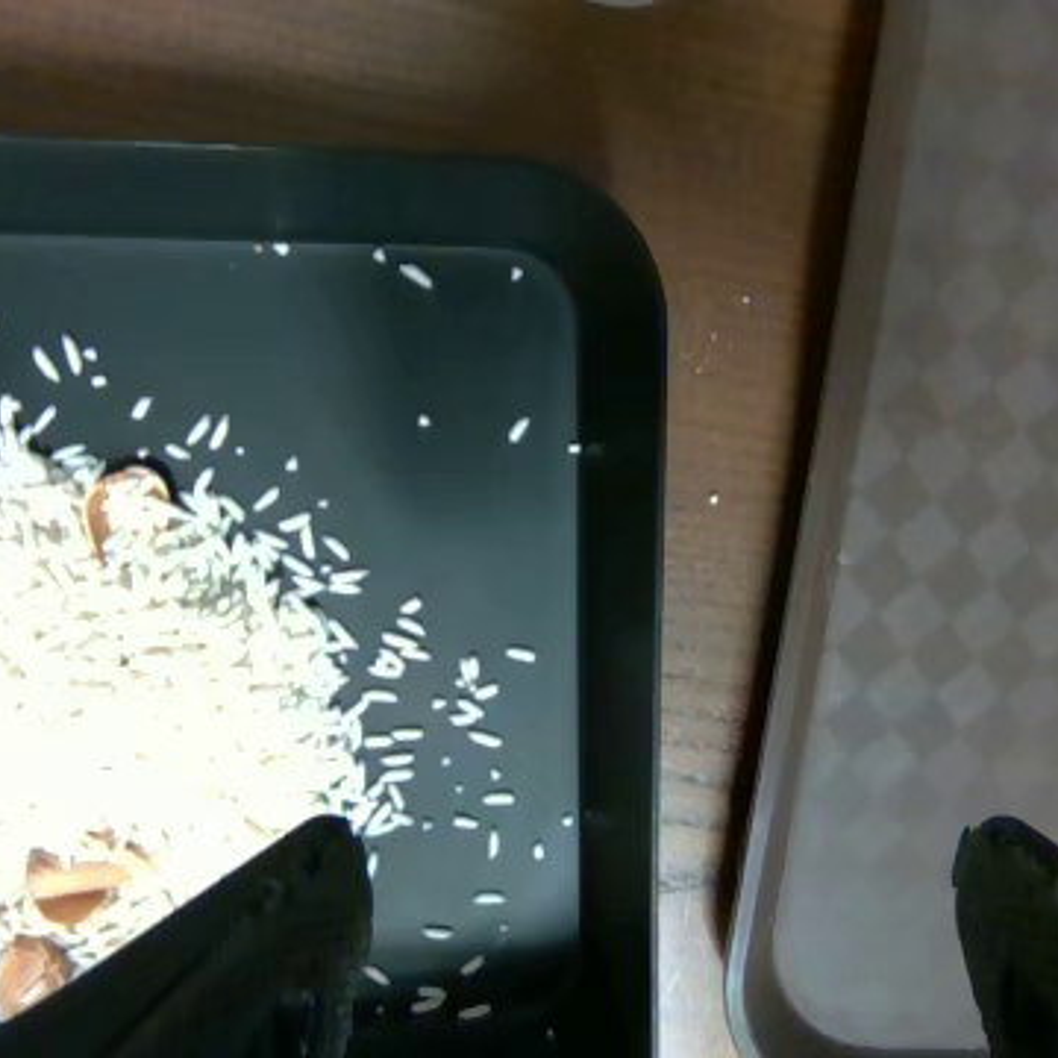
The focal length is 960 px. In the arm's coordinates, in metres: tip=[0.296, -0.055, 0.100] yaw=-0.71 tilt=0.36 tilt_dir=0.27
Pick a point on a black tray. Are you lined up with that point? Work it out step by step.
Black tray: pixel (107, 239)
Where the gripper would land: (550, 614)
Error right in the image ~ -0.078 m
Error up in the image ~ 0.073 m
Image right, in the arm's axes = (cos(yaw), sin(yaw)) = (cos(-0.71), sin(-0.71)) = (0.758, -0.652)
Image up, in the arm's axes = (-sin(yaw), cos(yaw)) = (0.652, 0.758)
Move = error right * image right + error up * image up = -0.078 * (0.758, -0.652) + 0.073 * (0.652, 0.758) = (-0.012, 0.106) m
Goal = tip + move = (0.296, -0.055) + (-0.012, 0.106) = (0.284, 0.051) m
Length of the move = sqrt((-0.012)**2 + 0.106**2) = 0.107 m
Lined up (within 0.02 m)? 0.107 >= 0.02, so no
